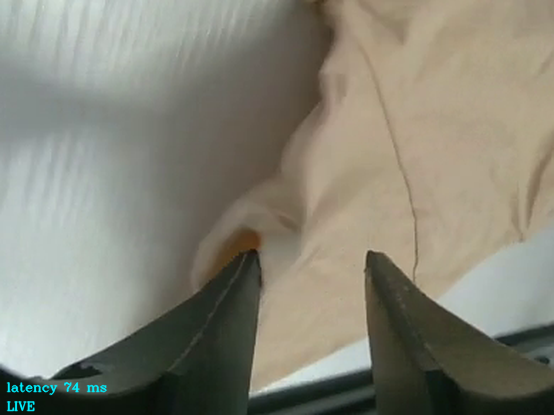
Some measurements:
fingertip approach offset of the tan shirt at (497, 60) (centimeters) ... 13.6
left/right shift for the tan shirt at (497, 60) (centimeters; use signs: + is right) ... 8.8
